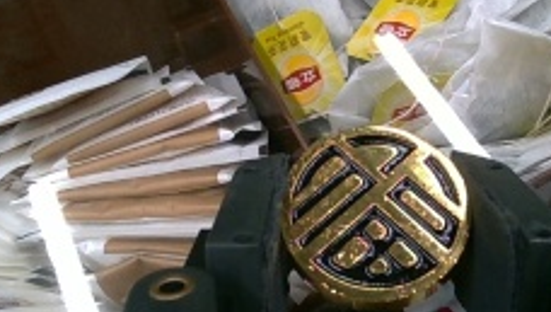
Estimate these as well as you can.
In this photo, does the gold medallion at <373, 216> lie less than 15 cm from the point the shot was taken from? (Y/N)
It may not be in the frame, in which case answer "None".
Y
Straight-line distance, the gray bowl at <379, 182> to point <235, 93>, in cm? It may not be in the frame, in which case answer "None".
None
